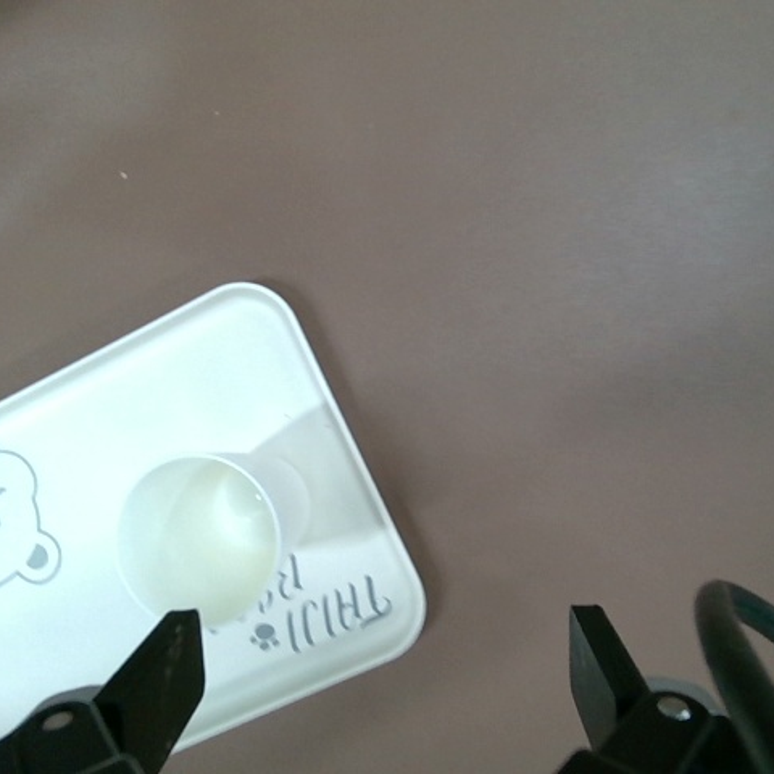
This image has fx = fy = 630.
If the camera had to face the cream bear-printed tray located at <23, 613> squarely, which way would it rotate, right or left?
Left.
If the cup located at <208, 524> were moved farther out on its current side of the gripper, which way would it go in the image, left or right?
Left.
